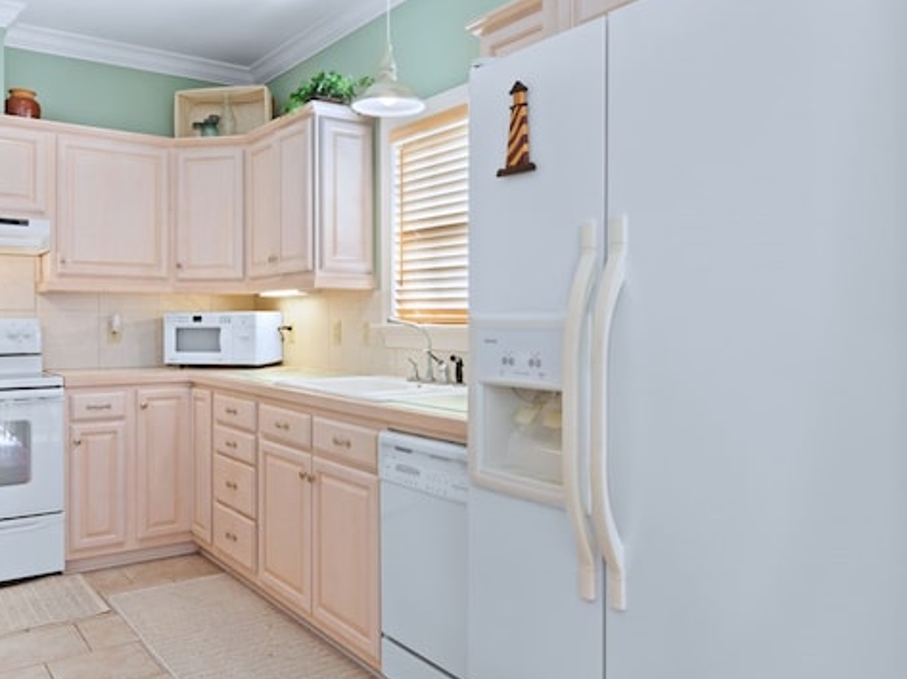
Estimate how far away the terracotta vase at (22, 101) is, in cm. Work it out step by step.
Opposite edges: (4, 106), (41, 106)
Real size ≈ 18.5 cm
Apparent size = 41 - 4 = 37 px
Focal length ≈ 800 px
Distance from the camera = focal length * real size / apparent size = 800 * 18.5 / 37 = 400.0 cm
